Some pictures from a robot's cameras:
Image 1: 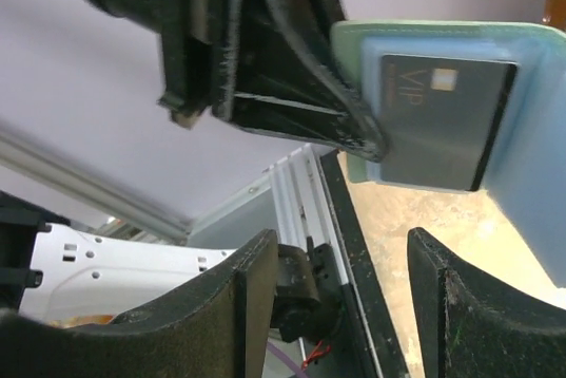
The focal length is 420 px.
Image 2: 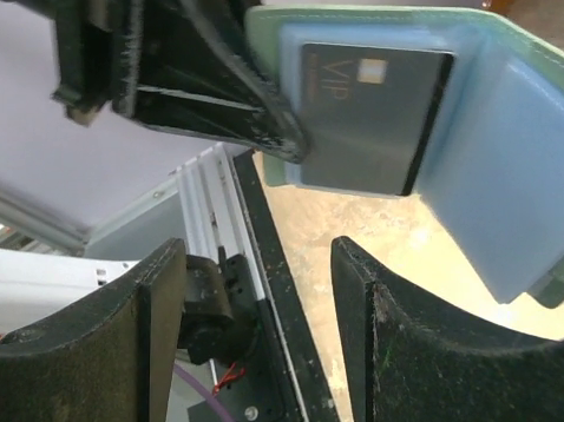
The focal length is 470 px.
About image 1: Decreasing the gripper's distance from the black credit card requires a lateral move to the right.
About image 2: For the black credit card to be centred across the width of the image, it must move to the left.
